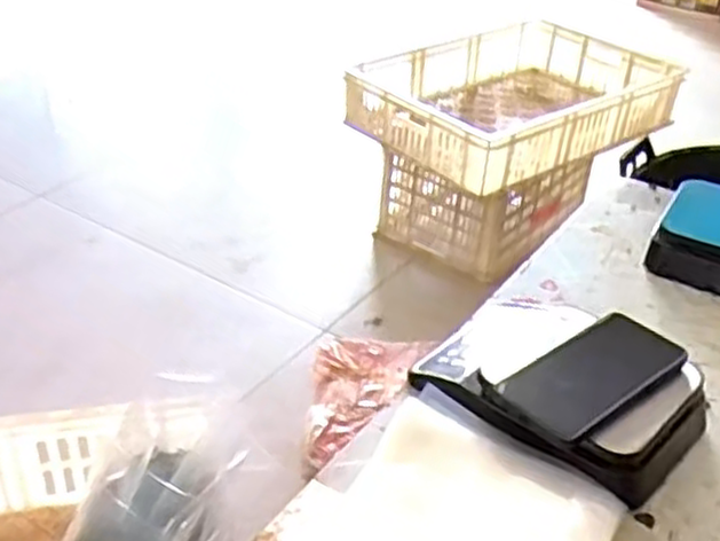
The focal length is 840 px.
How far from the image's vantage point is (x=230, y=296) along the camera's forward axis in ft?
5.582

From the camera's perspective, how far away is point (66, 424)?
32.96 inches

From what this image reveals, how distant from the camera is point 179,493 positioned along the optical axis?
737mm

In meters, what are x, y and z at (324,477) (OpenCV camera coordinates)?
(-0.028, 0.163, 0.665)

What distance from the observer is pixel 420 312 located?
1.561 m

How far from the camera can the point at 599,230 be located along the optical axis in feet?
3.237

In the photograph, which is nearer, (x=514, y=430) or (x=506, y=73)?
(x=514, y=430)

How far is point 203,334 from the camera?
5.191ft

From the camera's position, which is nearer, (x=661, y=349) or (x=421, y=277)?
(x=661, y=349)

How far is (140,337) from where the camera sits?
146.2 centimetres

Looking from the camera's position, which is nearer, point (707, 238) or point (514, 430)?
point (514, 430)

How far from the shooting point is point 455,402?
0.684 meters

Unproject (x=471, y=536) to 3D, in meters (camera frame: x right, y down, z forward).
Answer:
(0.078, 0.186, 0.588)

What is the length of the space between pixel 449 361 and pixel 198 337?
2.930 ft

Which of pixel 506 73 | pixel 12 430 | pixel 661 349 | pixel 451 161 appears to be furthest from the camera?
pixel 506 73

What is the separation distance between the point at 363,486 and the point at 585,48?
1.479 meters

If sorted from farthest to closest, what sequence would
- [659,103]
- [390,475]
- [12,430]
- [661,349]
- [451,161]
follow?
[659,103] > [451,161] > [12,430] > [661,349] > [390,475]

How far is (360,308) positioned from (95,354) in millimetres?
470

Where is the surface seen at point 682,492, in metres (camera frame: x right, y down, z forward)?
(0.252, 0.173, 0.659)

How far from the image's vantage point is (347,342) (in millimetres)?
1191

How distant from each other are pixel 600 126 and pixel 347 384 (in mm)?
796

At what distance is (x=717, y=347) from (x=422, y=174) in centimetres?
95.7

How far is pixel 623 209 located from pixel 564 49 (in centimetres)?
96.7
